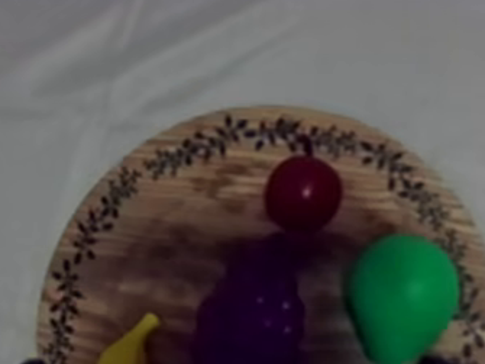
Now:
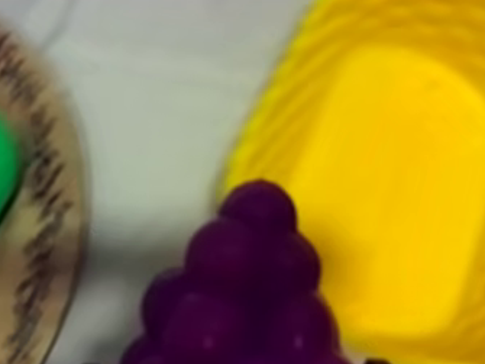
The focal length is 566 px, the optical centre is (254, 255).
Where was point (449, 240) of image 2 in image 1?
out of view
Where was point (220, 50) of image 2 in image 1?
out of view
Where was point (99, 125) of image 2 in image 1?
out of view
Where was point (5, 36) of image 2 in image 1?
[397, 156]
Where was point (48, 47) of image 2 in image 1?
[434, 164]
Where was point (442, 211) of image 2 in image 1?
out of view
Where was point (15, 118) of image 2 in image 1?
[423, 238]
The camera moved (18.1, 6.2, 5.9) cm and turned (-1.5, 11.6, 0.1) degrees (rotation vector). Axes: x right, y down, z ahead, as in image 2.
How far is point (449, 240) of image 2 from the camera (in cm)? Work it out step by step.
Match in image 1: out of view, so can't triangulate
Estimated depth ≈ 33.5 cm
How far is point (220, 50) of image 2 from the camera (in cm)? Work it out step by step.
Match in image 1: out of view, so can't triangulate
Estimated depth ≈ 34.1 cm
